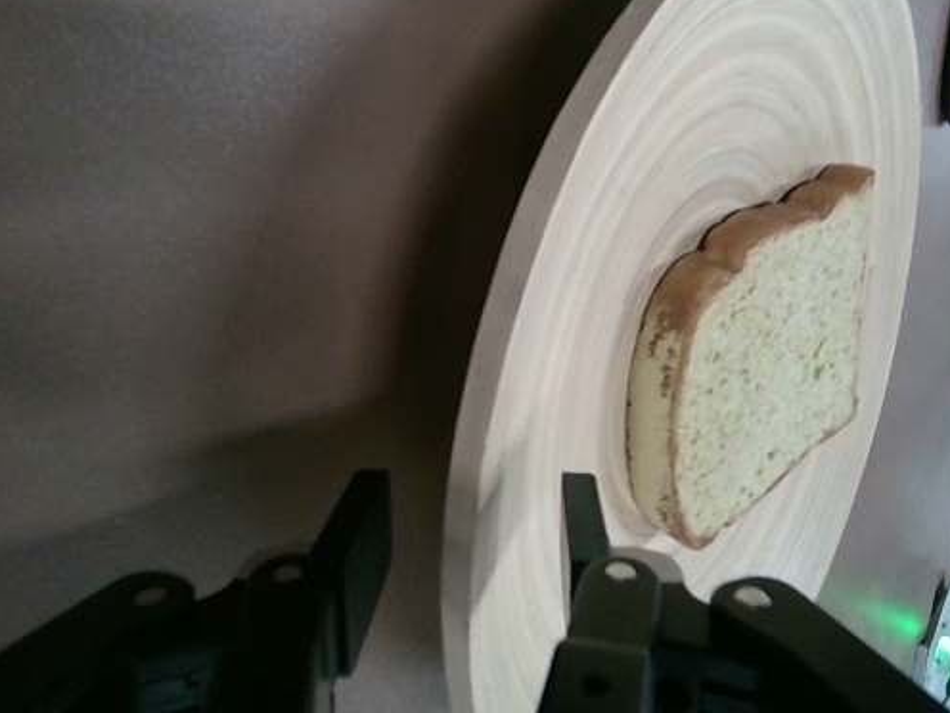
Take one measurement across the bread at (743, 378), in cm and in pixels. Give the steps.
True span: about 11.8 cm
Edges: (730, 525), (759, 204)
Span in the image = sqrt((759 - 730)^2 + (525 - 204)^2) = 322 px
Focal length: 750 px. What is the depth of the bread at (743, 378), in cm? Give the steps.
Distance from the camera = focal length * true span / span in the image = 750 * 11.8 / 322 = 27.5 cm
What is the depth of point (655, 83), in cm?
18.1
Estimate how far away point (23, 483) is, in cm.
12.1
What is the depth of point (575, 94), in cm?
14.7
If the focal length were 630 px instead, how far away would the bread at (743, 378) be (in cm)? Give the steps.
Distance from the camera = focal length * true span / span in the image = 630 * 11.8 / 322 = 23.1 cm
